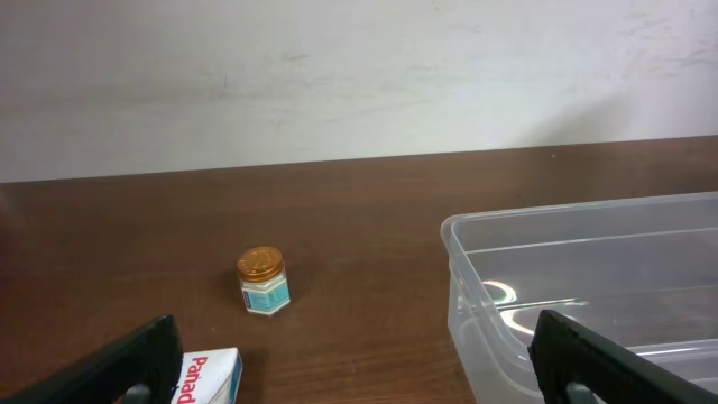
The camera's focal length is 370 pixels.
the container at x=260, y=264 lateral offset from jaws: Left: 8.3 cm
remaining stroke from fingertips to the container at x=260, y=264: 18.3 cm
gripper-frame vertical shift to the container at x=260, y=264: Down: 11.0 cm
